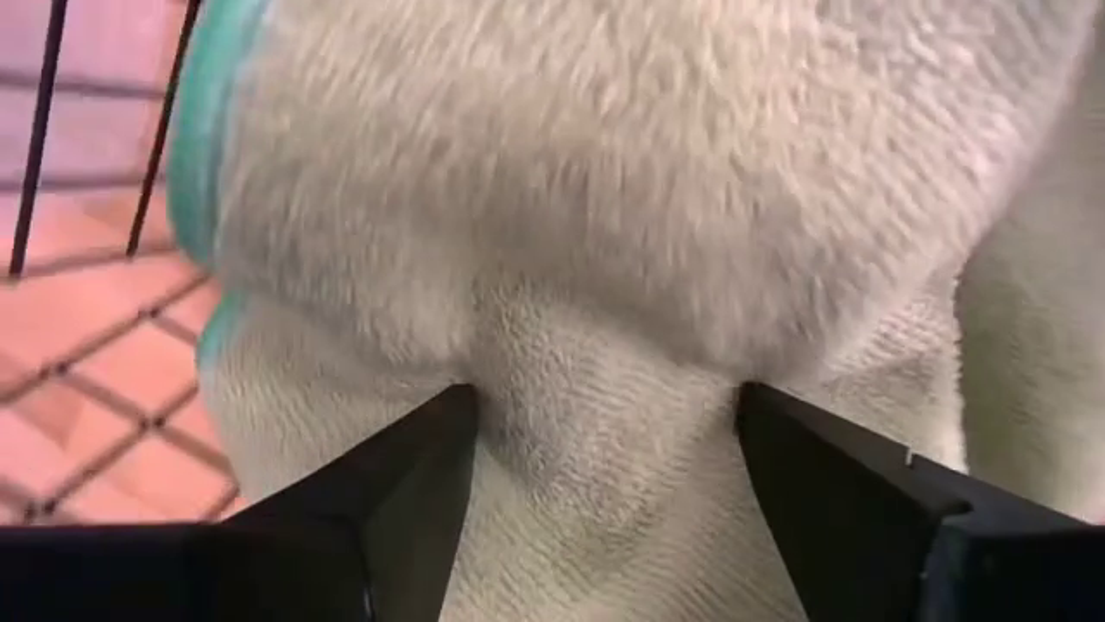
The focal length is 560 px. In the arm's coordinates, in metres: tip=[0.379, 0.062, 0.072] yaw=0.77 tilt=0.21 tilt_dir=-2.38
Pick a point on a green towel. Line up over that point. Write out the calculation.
Green towel: pixel (598, 374)
Going straight down, the gripper lands at: (618, 407)
Error right in the image: about -0.004 m
Error up in the image: about 0.009 m
Image right, in the arm's axes = (cos(yaw), sin(yaw)) = (cos(0.77), sin(0.77)) = (0.718, 0.696)
Image up, in the arm's axes = (-sin(yaw), cos(yaw)) = (-0.696, 0.718)
Move = error right * image right + error up * image up = -0.004 * (0.718, 0.696) + 0.009 * (-0.696, 0.718) = (-0.009, 0.004) m
Goal = tip + move = (0.379, 0.062) + (-0.009, 0.004) = (0.370, 0.066) m
Distance to move = sqrt((-0.009)^2 + 0.004^2) = 0.010 m
Lined up before moving (within 0.02 m)? 0.010 < 0.02, so yes
